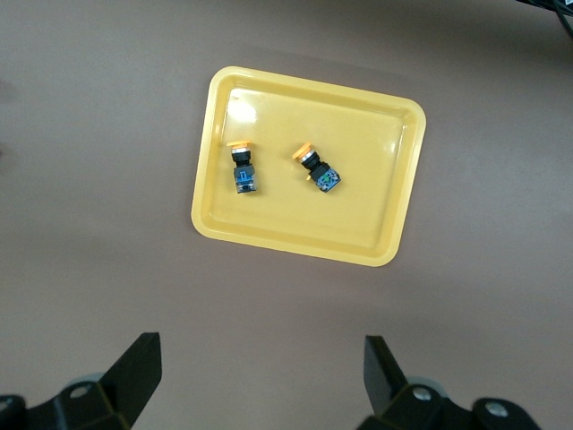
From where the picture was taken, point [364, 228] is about 57.9 centimetres away.
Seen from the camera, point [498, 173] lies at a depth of 56.3 centimetres.
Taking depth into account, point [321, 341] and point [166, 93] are 48.7 centimetres apart.
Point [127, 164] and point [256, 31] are 29.5 centimetres apart.
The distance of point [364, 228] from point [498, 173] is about 23.5 centimetres.
